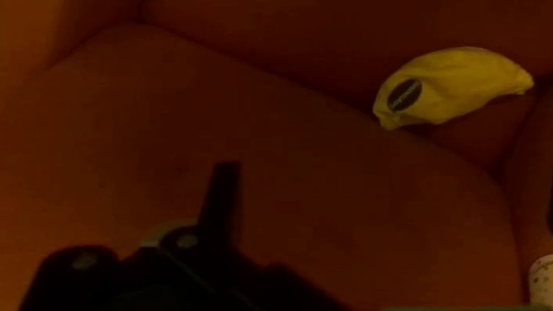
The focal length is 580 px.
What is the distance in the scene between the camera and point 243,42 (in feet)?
2.60

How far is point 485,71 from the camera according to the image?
0.70 m

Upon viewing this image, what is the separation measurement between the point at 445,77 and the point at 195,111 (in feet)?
1.03

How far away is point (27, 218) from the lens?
20.65 inches

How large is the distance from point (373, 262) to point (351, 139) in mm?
188

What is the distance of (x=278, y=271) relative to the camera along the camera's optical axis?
9.9 centimetres

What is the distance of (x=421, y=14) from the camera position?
729 millimetres

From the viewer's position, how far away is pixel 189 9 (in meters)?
0.79

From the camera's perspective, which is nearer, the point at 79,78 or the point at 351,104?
the point at 79,78

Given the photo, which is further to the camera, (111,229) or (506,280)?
(506,280)

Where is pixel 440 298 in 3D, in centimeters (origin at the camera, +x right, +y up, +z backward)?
(15.4, -13.4, -55.2)

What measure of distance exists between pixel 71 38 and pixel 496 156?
22.36 inches

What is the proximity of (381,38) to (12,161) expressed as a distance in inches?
18.30

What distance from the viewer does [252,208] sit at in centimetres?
57.3

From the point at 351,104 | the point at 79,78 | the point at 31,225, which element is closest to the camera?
the point at 31,225

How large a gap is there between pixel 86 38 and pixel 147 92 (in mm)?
110

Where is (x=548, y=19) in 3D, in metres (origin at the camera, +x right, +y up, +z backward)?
(0.338, 0.170, -0.698)

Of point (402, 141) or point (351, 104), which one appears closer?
point (402, 141)

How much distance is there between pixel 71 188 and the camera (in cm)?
54.8

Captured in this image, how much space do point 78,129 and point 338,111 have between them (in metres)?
0.33

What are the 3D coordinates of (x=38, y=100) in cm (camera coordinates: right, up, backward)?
(-24.7, 5.8, -60.4)

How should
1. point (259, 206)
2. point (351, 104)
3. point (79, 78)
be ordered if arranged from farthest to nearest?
point (351, 104) > point (79, 78) > point (259, 206)

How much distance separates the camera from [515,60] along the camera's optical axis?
727 millimetres
